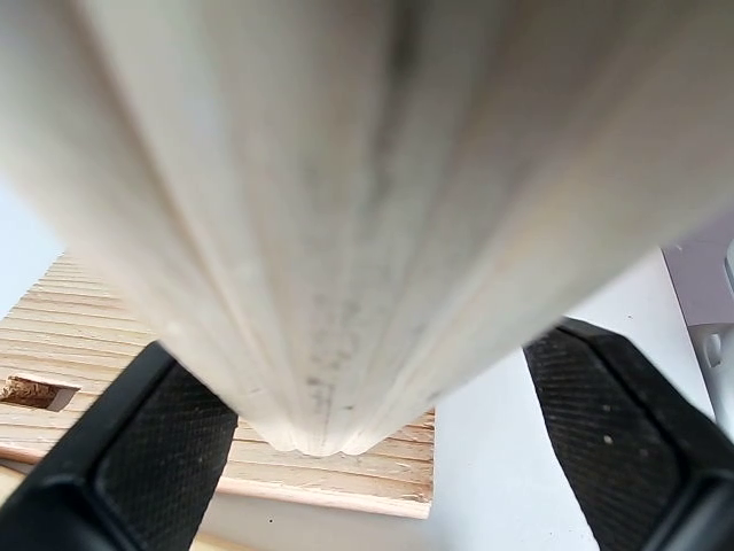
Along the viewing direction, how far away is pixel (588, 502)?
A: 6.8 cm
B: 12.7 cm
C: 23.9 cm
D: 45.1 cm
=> A
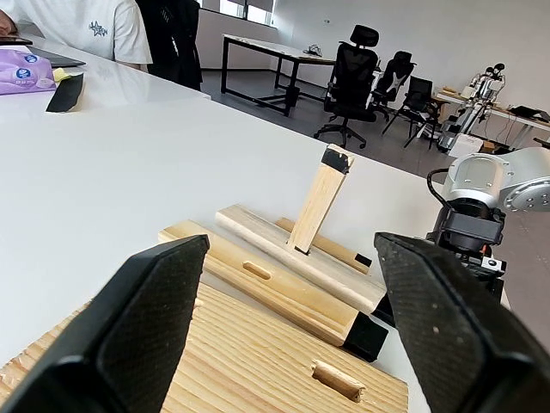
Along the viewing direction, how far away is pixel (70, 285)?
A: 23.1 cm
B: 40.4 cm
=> A
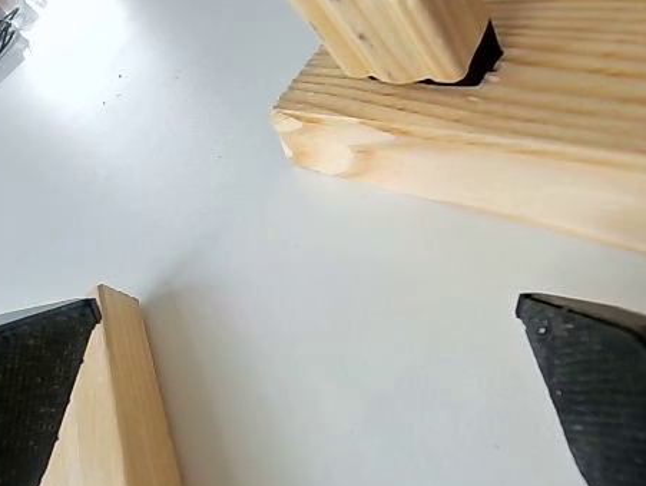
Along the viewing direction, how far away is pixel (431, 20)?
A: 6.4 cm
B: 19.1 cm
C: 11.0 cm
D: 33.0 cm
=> C
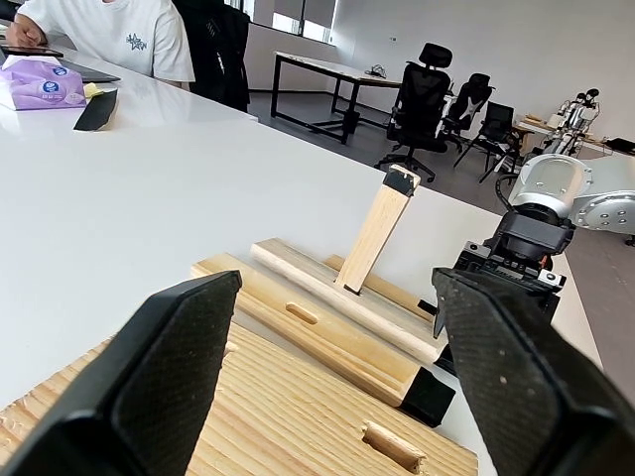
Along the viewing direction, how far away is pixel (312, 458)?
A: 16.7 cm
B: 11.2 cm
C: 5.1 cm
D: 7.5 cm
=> A
